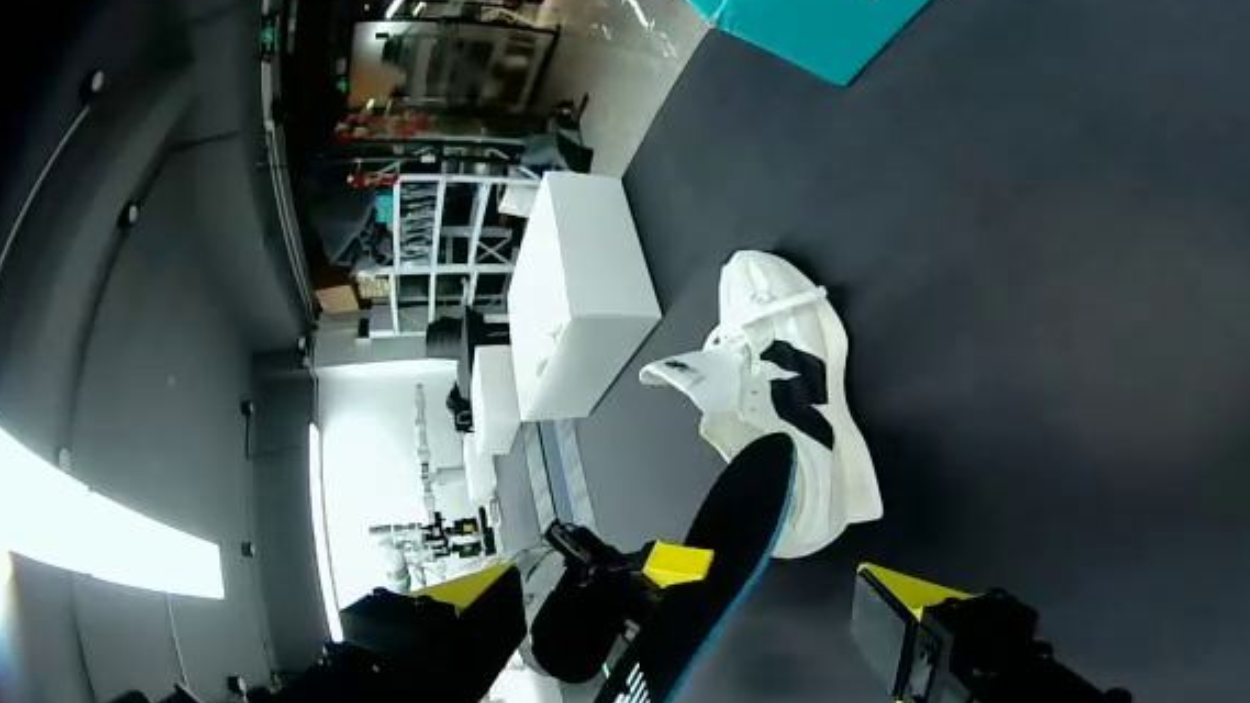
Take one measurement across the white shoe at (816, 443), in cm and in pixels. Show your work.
Actual size: about 21.3 cm
Opposite edges: (721, 320), (874, 518)
Size in the image = sqrt((874 - 721)^2 + (518 - 320)^2) = 250 px
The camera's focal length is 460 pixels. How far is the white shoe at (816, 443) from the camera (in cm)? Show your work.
Distance = focal length * actual size / size in the image = 460 * 21.3 / 250 = 39.2 cm
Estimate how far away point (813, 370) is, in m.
0.375
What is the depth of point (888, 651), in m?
0.083
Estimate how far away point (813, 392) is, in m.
0.369
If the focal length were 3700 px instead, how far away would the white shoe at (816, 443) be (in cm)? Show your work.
Distance = focal length * actual size / size in the image = 3700 * 21.3 / 250 = 315.2 cm
